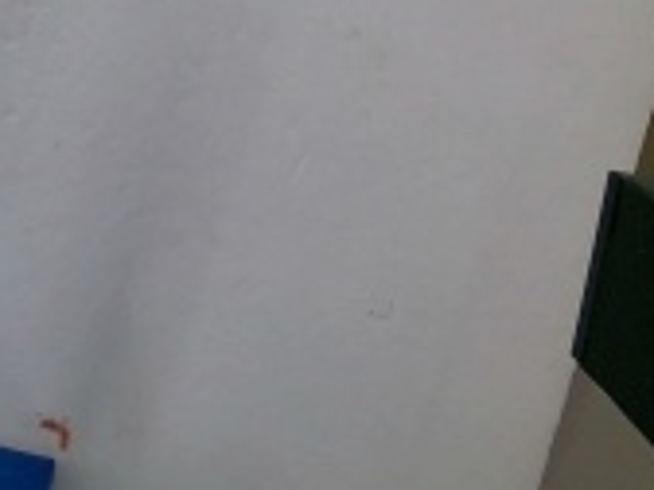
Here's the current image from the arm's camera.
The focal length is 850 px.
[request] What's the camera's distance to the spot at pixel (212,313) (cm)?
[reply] 24.9cm
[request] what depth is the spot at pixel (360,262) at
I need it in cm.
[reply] 25.6cm
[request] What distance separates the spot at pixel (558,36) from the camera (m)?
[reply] 0.257m
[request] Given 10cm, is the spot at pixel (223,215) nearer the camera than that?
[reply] no
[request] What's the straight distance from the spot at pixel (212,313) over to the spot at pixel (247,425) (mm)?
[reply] 36mm
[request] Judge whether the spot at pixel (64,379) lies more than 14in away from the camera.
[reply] no
